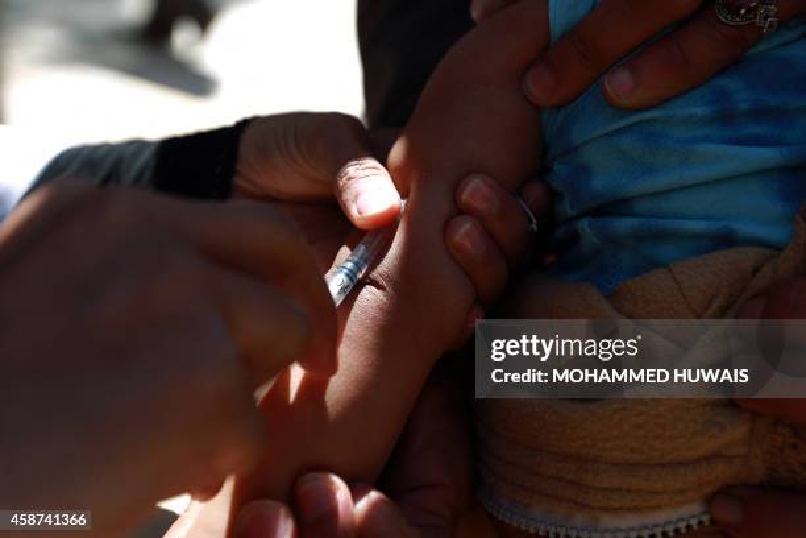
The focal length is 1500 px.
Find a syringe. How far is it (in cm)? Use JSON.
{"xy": [358, 261], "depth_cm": 57.4}
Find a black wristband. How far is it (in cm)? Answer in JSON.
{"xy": [199, 162], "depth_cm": 68.2}
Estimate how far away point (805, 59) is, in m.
0.56
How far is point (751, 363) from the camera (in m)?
0.53
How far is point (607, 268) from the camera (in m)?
0.56
